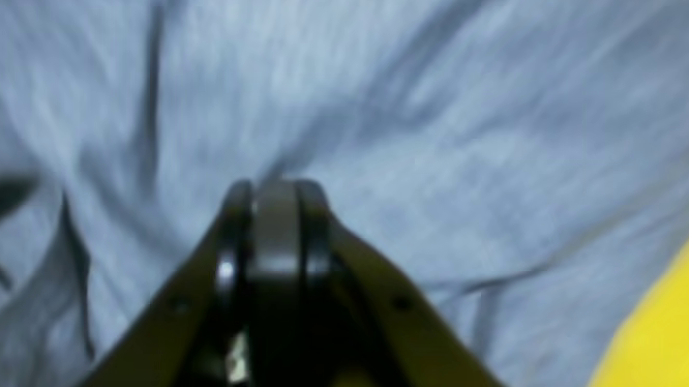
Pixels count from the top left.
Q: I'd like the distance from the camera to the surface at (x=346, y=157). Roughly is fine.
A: 18 centimeters
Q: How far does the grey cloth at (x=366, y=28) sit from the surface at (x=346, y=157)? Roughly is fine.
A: 4 centimeters
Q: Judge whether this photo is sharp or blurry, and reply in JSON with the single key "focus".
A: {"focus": "blurry"}
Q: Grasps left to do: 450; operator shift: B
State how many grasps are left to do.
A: There are 450 grasps left to do.
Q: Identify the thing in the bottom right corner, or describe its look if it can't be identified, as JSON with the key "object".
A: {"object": "plain bright yellow object, partly out of view"}
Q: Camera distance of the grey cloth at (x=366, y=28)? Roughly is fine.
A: 19 centimeters
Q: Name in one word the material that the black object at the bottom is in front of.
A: Cloth
